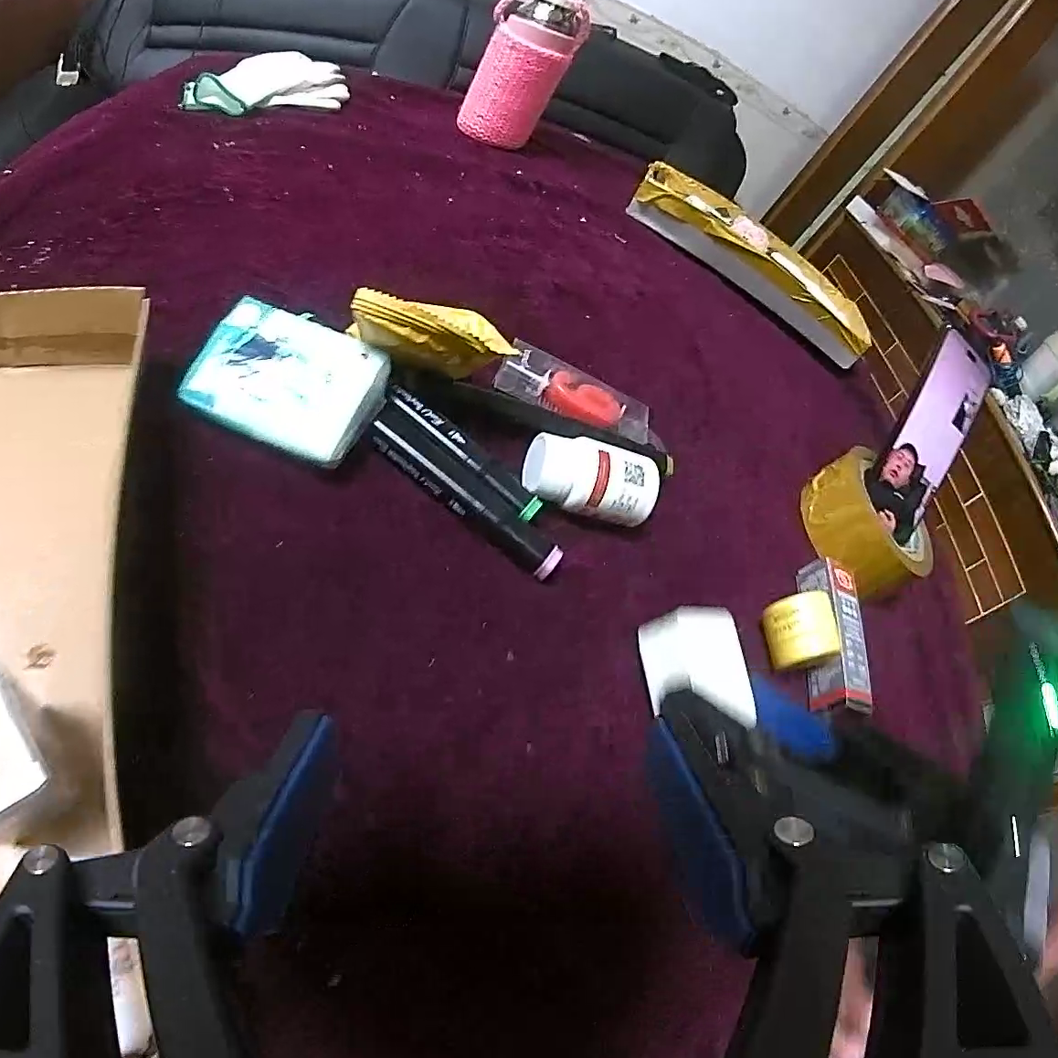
[request] If the aim is to nudge the white bottle at pixel (x=601, y=481) so it ends up further from the yellow tape roll at pixel (x=845, y=531), should the gripper contact the white bottle at pixel (x=601, y=481) on its left or right side from the camera's perspective?
(A) left
(B) right
[reply] (B)
[request] Reading across the image the way English is read, which one comes later, the marker at pixel (x=449, y=481) or the yellow tape roll at pixel (x=845, y=531)?
(A) the marker
(B) the yellow tape roll
[reply] (B)
